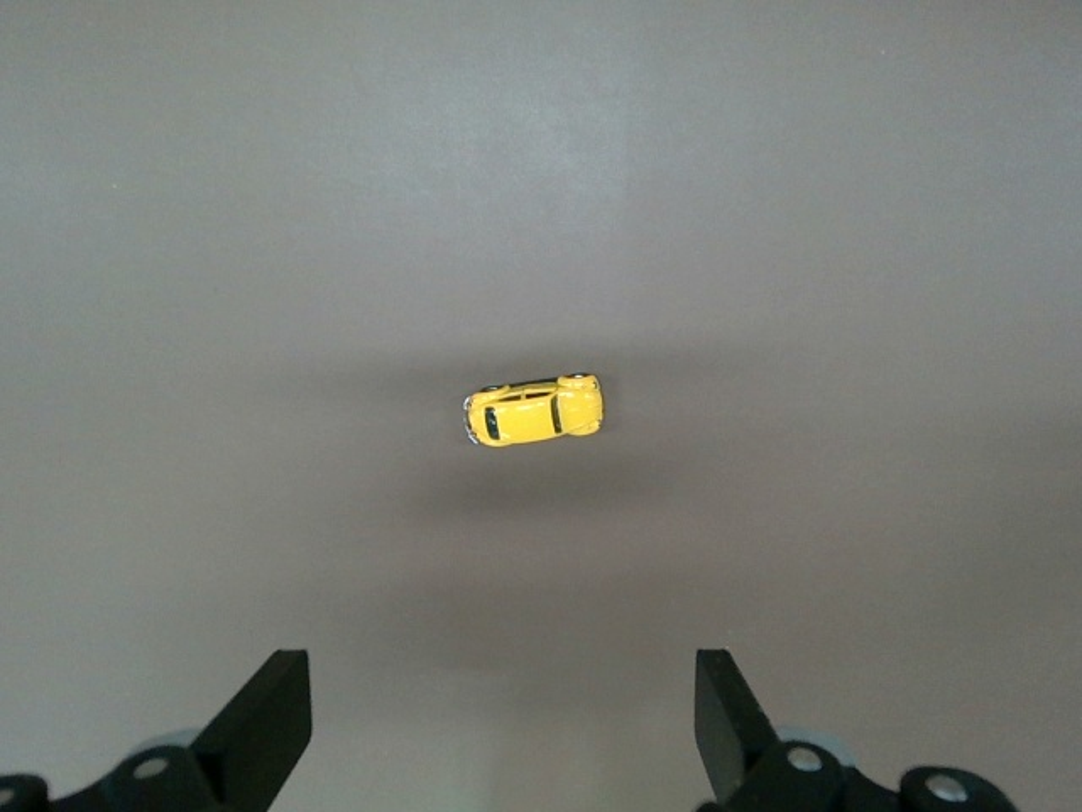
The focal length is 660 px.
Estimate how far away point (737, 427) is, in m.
0.540
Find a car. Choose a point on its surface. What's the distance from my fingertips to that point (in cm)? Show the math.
Where the fingertips would meet: at (505, 661), depth ≈ 16.4 cm
Car: at (550, 406), depth ≈ 50.0 cm
Ahead = object depth − fingertip depth = 50.0 − 16.4 = 33.6 cm
Right of the fingertips ≈ 1.3 cm
Down from the fingertips ≈ -6.7 cm
Distance = √(ahead² + right² + down²) = √(33.6² + 1.3² + (-6.7)²) = 34.3 cm
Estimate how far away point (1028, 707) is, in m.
0.613
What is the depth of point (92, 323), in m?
0.514
